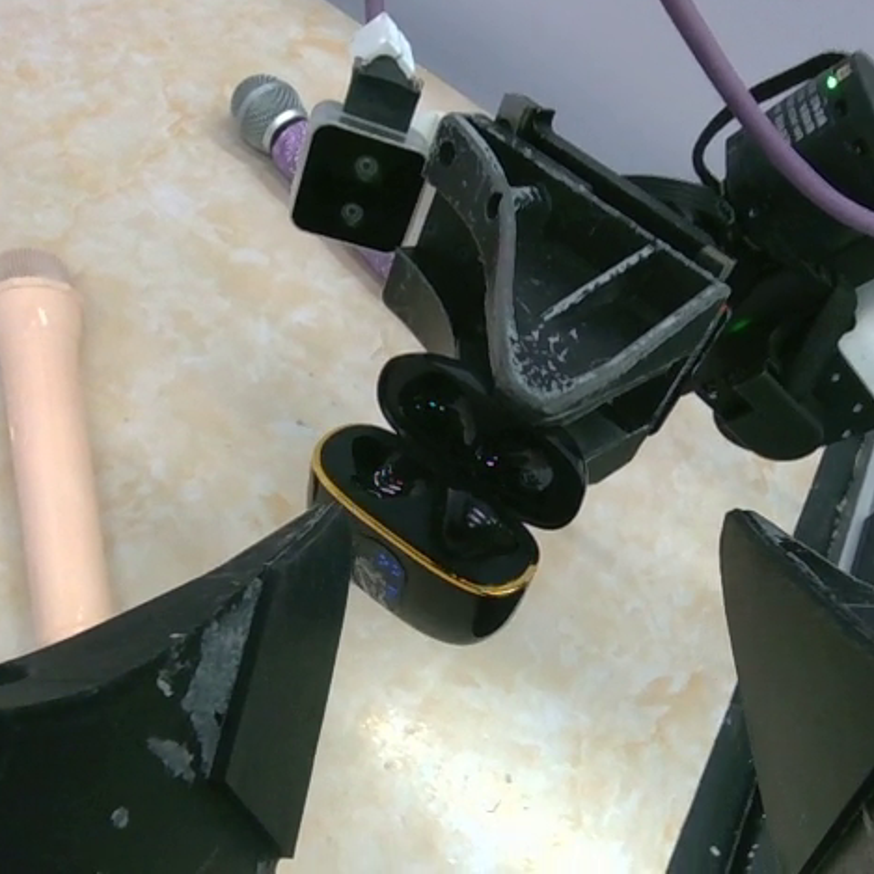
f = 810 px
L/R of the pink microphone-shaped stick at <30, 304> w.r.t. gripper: Left.
